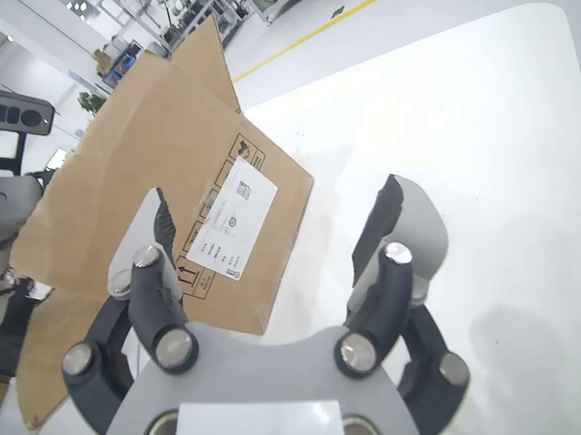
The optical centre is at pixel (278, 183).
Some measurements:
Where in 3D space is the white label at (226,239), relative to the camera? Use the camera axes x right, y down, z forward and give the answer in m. (-0.052, 0.062, 0.282)
